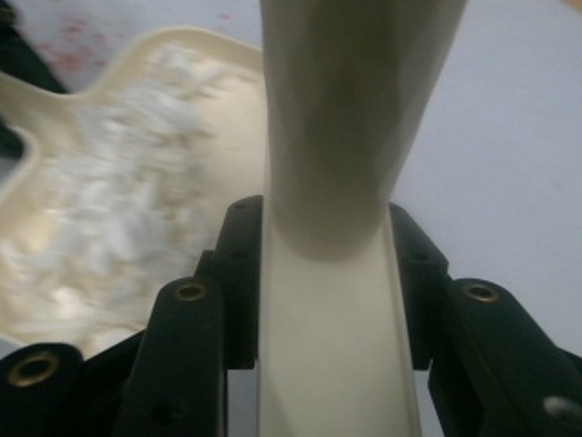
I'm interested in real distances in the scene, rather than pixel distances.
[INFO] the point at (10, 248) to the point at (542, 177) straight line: 26.0 cm
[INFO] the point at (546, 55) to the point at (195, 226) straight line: 25.7 cm
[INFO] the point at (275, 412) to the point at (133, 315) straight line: 10.7 cm
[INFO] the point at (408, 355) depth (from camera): 7.2 cm
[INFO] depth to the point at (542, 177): 21.3 cm
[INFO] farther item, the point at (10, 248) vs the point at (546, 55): the point at (546, 55)
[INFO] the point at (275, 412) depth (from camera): 6.6 cm
